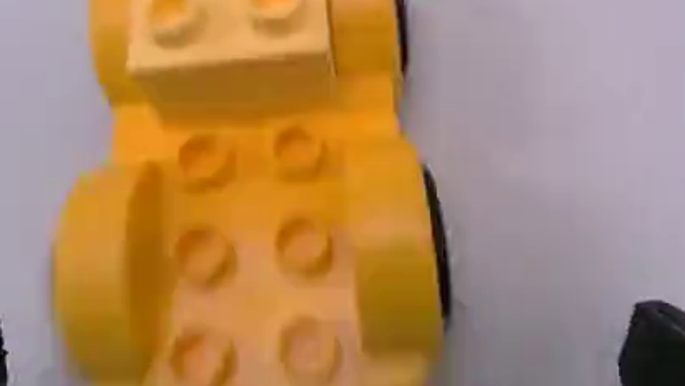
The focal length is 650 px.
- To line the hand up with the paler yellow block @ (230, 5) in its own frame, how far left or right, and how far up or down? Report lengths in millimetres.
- Left 14 millimetres / up 41 millimetres
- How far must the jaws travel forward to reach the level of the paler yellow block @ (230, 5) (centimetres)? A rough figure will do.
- Around 3 centimetres
